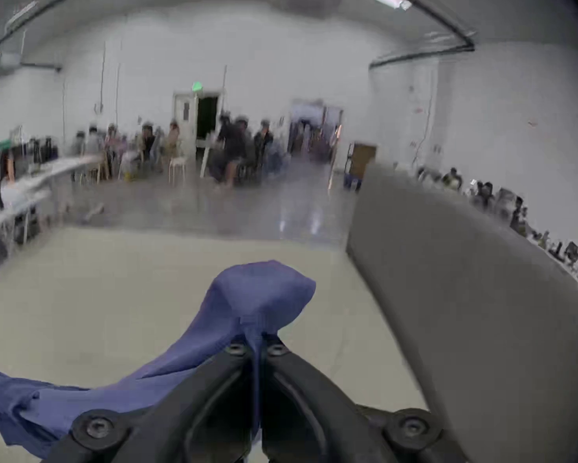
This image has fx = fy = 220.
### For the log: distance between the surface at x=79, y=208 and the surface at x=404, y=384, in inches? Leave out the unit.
154.1

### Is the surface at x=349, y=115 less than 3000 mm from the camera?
nope

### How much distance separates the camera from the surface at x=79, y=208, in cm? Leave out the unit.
227.1

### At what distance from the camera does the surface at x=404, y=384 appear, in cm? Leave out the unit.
54.1

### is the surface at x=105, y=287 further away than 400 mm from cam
yep

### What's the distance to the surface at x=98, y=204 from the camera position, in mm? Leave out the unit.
2516

